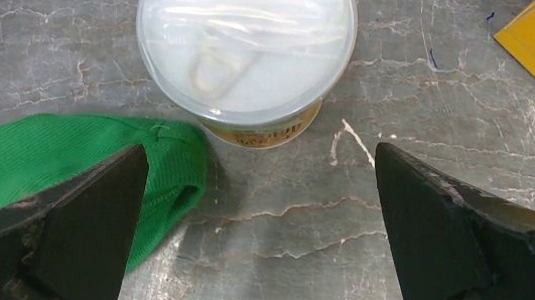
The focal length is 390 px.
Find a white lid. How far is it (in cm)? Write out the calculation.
Pixel: (249, 13)
Edge pixels: (137, 23), (356, 23)
Size in the image = 356 - 137 = 219 px
True size: about 7.4 cm
Distance = focal length * true size / size in the image = 390 * 7.4 / 219 = 13.2 cm
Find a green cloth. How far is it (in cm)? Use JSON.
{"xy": [20, 158], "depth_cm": 16.6}
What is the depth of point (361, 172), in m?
0.204
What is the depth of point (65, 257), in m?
0.090
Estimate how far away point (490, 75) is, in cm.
21.3
